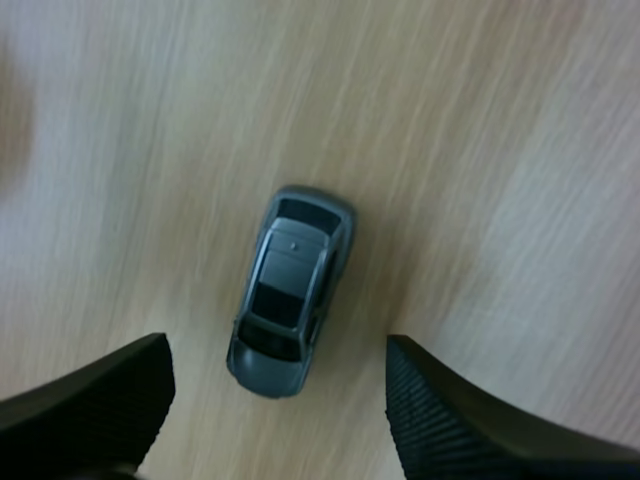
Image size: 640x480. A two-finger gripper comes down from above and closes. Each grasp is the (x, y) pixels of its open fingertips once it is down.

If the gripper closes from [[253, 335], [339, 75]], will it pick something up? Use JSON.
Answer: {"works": false, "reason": "finger_hits_object"}

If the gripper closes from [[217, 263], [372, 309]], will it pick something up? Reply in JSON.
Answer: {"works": true}

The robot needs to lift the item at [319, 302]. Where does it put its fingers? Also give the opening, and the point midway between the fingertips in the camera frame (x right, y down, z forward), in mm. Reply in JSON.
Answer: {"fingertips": [[222, 268], [363, 319]], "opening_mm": 48, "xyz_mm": [-10, 16, 124]}

